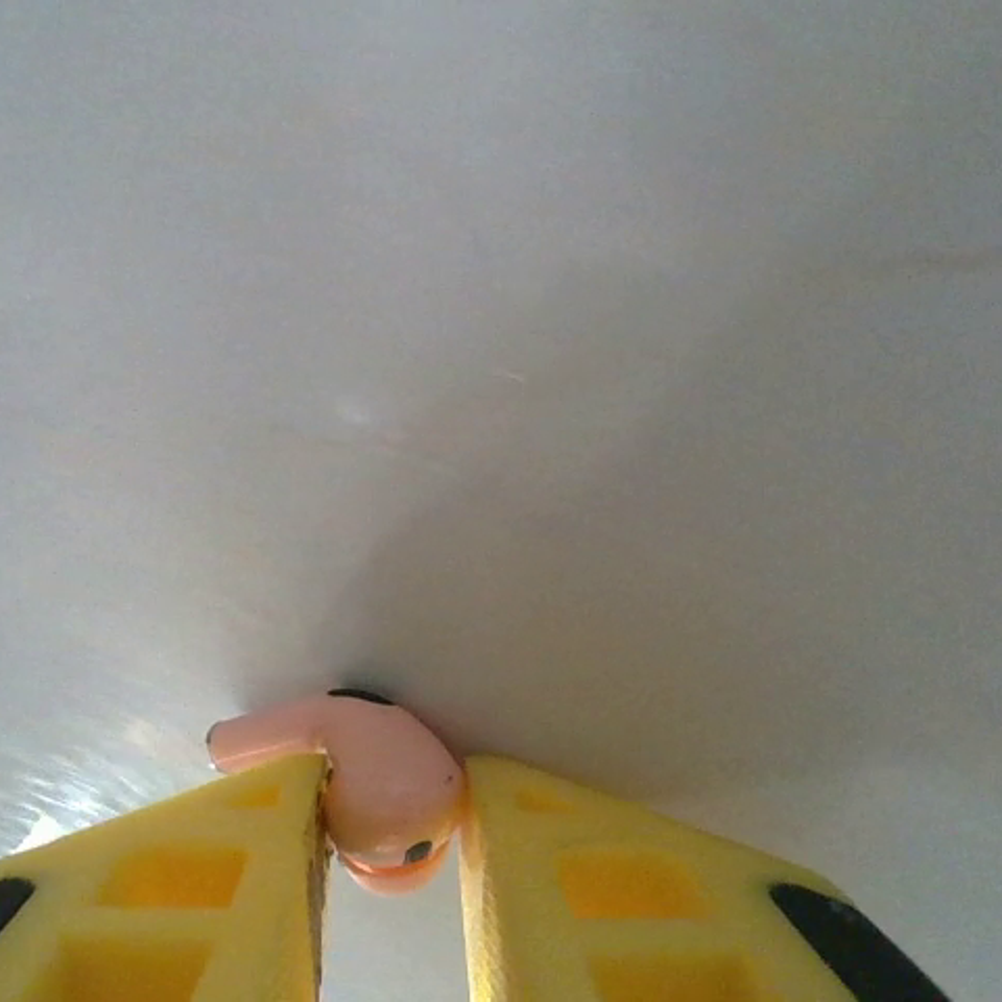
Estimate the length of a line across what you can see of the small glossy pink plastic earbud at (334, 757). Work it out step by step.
Real size ≈ 2.4 cm
Endpoints: (274, 708), (445, 848)
Size in the image = √((445 − 274)² + (848 − 708)²) = 221 px
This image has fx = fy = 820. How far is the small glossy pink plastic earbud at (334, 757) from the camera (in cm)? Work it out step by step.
Distance = focal length × real size ÷ size in the image = 820 × 2.4 ÷ 221 = 8.9 cm
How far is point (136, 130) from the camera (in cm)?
7.2
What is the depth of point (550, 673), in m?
0.081
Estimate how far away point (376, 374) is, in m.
0.074
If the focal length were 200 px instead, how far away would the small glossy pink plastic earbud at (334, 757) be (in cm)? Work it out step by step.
Distance = focal length × real size ÷ size in the image = 200 × 2.4 ÷ 221 = 2.2 cm
